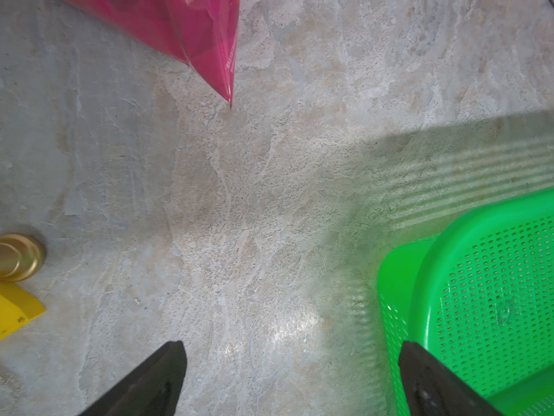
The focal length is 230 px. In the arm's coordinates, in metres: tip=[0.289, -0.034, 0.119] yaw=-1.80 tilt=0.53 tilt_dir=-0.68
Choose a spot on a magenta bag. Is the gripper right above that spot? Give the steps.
Magenta bag: pixel (190, 29)
Going straight down, the gripper lands at: (263, 279)
Offset right in the image ≈ -0.044 m
Offset up in the image ≈ 0.136 m
Image right, in the arm's axes = (cos(yaw), sin(yaw)) = (cos(-1.80), sin(-1.80)) = (-0.227, -0.974)
Image up, in the arm's axes = (-sin(yaw), cos(yaw)) = (0.974, -0.227)
Move = offset right × image right + offset up × image up = -0.044 × (-0.227, -0.974) + 0.136 × (0.974, -0.227) = (0.142, 0.012) m
New position = tip + move = (0.289, -0.034) + (0.142, 0.012) = (0.431, -0.022) m
Length of the move = √(0.142² + 0.012²) = 0.143 m
Lined up (within 0.02 m)? 0.143 ≥ 0.02, so no
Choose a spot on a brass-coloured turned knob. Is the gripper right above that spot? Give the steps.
Brass-coloured turned knob: pixel (21, 260)
Going straight down, the gripper lands at: (263, 279)
Offset right in the image ≈ -0.156 m
Offset up in the image ≈ 0.025 m
Image right, in the arm's axes = (cos(yaw), sin(yaw)) = (cos(-1.80), sin(-1.80)) = (-0.227, -0.974)
Image up, in the arm's axes = (-sin(yaw), cos(yaw)) = (0.974, -0.227)
Move = offset right × image right + offset up × image up = -0.156 × (-0.227, -0.974) + 0.025 × (0.974, -0.227) = (0.060, 0.146) m
New position = tip + move = (0.289, -0.034) + (0.060, 0.146) = (0.349, 0.112) m
Length of the move = √(0.060² + 0.146²) = 0.158 m
Lined up (within 0.02 m)? 0.158 ≥ 0.02, so no
